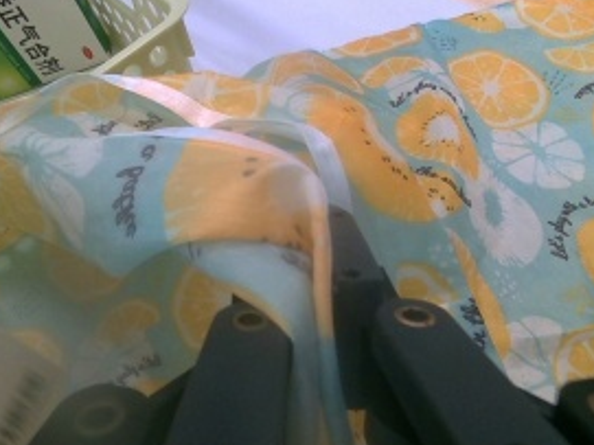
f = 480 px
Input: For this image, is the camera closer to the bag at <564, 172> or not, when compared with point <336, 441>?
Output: nope
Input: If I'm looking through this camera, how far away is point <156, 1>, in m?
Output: Roughly 0.219 metres.
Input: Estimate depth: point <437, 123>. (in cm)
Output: 22.4 centimetres or so.
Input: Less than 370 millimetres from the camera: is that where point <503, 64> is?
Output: yep
